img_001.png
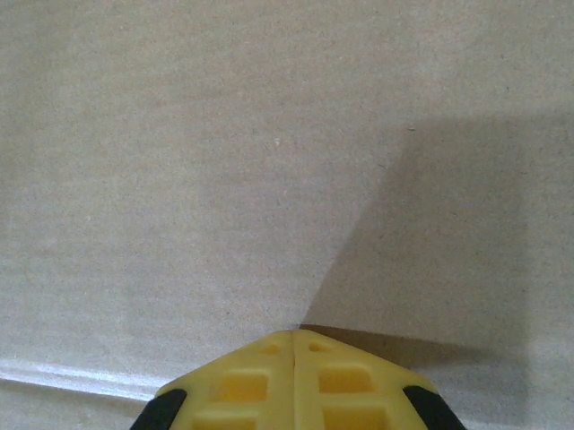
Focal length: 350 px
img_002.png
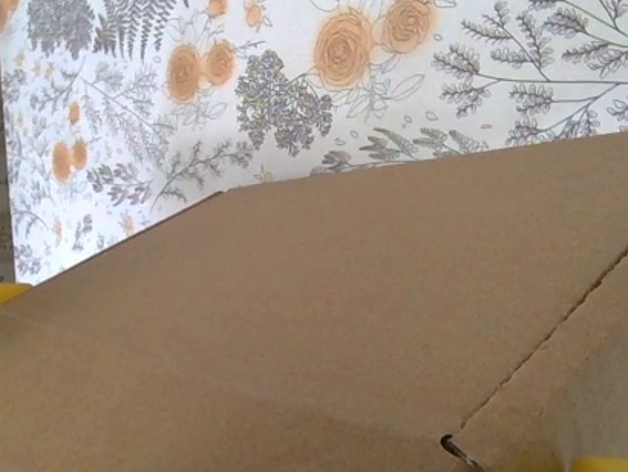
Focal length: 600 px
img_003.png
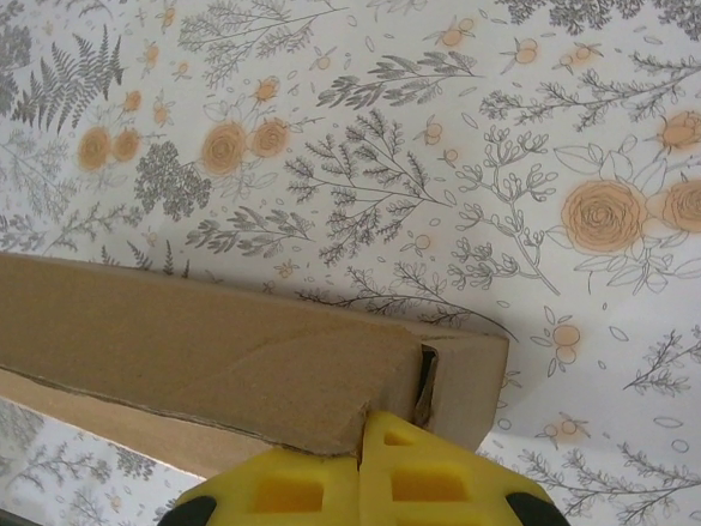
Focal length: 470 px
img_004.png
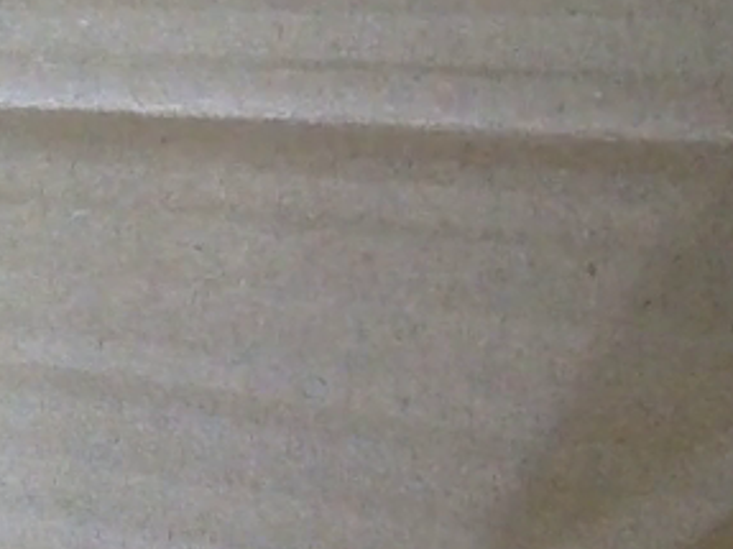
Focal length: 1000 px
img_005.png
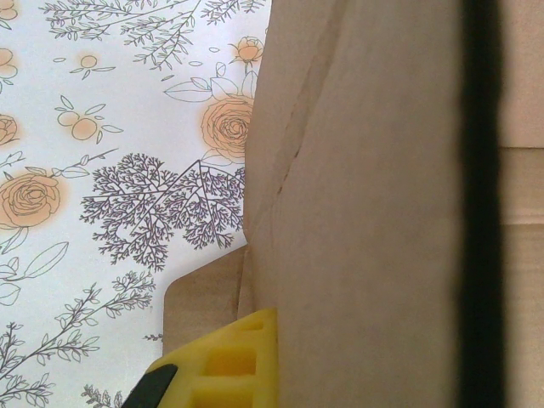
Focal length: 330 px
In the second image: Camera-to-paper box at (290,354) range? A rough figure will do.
140mm.

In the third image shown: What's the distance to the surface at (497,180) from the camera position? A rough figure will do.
267mm.

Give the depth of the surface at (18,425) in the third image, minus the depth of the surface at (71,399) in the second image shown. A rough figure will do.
256mm.

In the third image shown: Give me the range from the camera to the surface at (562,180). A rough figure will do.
253mm.

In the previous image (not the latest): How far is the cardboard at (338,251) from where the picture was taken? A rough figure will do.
95mm.

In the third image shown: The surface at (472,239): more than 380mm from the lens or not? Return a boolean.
False

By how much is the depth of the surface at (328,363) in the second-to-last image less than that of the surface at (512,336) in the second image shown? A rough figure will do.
23mm.

